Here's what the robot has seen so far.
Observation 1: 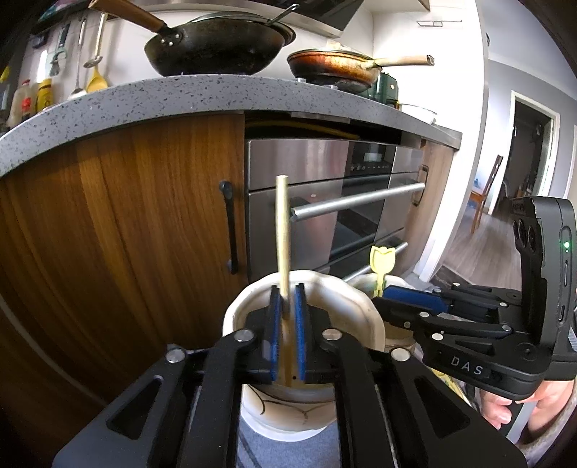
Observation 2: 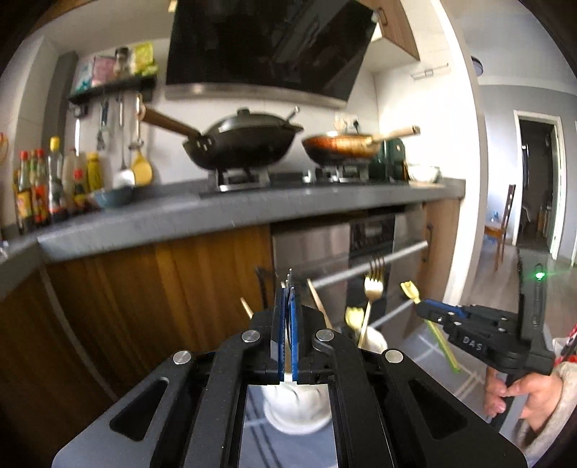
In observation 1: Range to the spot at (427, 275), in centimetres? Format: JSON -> {"estimate_cm": 108.6}
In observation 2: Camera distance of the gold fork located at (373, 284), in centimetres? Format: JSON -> {"estimate_cm": 30.5}
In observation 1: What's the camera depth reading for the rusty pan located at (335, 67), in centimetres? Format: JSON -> {"estimate_cm": 48.4}
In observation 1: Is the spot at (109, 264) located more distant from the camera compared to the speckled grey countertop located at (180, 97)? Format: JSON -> {"estimate": true}
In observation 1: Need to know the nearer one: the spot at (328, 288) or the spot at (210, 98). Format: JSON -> {"estimate": "spot at (328, 288)"}
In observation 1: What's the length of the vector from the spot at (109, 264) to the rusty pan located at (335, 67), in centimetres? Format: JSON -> {"estimate_cm": 69.3}
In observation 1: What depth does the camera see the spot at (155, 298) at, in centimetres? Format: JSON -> {"estimate_cm": 29.2}
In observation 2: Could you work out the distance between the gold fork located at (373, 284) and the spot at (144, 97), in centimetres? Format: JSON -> {"estimate_cm": 98.7}
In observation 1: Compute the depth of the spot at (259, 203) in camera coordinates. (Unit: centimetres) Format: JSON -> {"estimate_cm": 32.9}
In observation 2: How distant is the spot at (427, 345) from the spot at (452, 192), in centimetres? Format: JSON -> {"estimate_cm": 71.2}
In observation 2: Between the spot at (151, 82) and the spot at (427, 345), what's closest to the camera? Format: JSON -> {"estimate": "spot at (427, 345)"}
